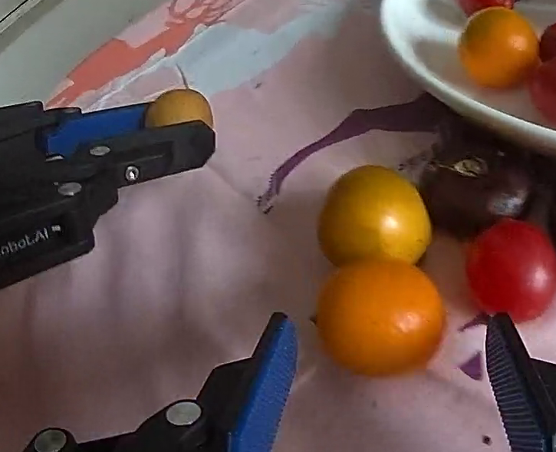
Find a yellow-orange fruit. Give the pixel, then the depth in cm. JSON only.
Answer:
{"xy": [374, 215], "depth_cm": 14.0}

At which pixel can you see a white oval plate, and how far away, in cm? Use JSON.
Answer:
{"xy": [428, 19], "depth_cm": 23.0}

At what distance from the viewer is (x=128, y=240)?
0.22 meters

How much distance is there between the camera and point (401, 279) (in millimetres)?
122

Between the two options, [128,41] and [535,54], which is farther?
[128,41]

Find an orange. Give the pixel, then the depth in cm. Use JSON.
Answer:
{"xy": [381, 316], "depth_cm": 11.6}

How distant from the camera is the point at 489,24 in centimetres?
17.0

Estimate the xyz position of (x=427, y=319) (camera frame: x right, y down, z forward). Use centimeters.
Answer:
(3.8, 2.5, 11.7)

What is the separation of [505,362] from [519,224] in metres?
0.05

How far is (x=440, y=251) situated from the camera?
15.6cm

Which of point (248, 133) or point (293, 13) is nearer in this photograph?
point (248, 133)

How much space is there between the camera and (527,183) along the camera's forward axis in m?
0.14

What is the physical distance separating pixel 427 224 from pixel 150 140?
99mm

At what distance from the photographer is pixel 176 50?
334mm

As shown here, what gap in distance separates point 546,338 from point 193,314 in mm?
126

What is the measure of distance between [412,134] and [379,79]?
0.05 m

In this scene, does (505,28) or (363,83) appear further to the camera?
(363,83)

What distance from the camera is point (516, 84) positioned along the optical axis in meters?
0.17

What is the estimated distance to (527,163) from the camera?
0.480 feet

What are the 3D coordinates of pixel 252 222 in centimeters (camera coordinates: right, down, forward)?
(-1.1, -0.1, 20.0)

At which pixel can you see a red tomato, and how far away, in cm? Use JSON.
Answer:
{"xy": [513, 269], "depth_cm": 12.1}
